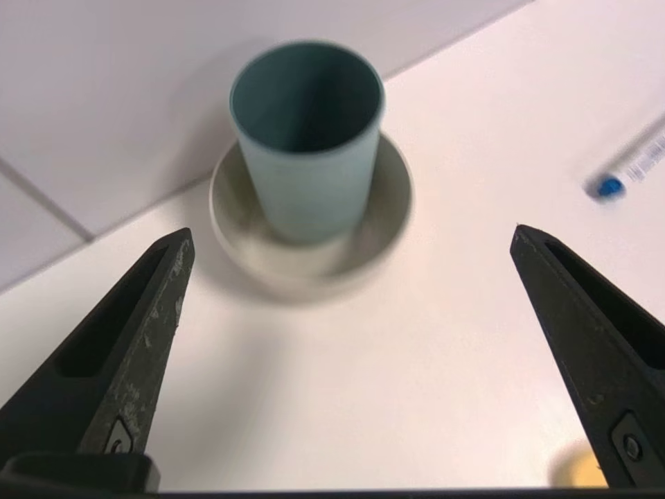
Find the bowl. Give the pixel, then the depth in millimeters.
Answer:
(391, 200), 293 millimeters

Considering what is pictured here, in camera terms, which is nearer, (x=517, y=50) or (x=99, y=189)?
(x=99, y=189)

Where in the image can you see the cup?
[307, 159]

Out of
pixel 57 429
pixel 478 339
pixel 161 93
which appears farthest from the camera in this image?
pixel 478 339

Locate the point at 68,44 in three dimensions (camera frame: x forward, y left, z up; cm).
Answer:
(19.6, 12.0, 9.3)

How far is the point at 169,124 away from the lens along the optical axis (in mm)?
268

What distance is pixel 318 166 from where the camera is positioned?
216 mm

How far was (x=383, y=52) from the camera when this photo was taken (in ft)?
1.081

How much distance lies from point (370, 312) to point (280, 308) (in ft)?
0.188

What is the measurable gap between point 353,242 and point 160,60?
0.530 ft

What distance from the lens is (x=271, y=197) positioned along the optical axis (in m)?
0.257

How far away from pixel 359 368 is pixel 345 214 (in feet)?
0.308

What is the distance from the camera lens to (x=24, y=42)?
0.607 feet

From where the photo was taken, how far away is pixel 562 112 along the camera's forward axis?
34.0 cm

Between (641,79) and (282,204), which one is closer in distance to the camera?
(282,204)

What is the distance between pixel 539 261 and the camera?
10.7 centimetres

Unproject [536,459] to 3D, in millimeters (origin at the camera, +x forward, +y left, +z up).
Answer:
(251, -113, -116)

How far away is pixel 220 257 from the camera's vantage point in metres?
0.301

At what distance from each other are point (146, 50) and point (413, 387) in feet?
0.770
